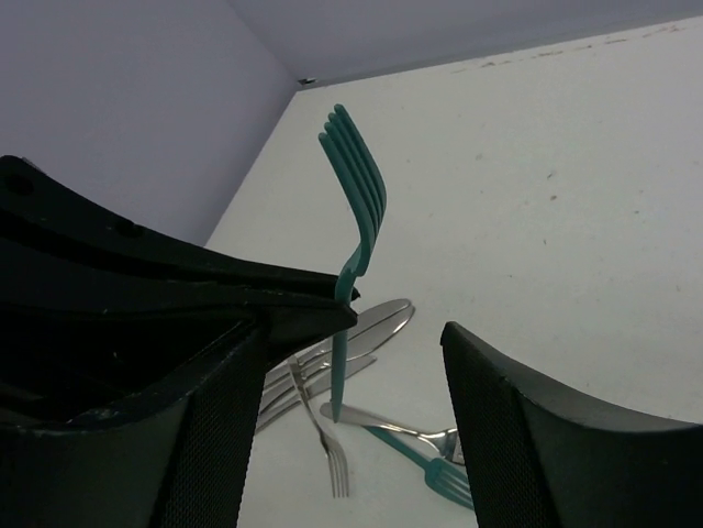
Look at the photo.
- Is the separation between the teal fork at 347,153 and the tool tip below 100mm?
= Yes.
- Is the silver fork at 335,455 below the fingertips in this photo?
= Yes.
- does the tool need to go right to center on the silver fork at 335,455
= No.
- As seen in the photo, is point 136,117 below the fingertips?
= No.
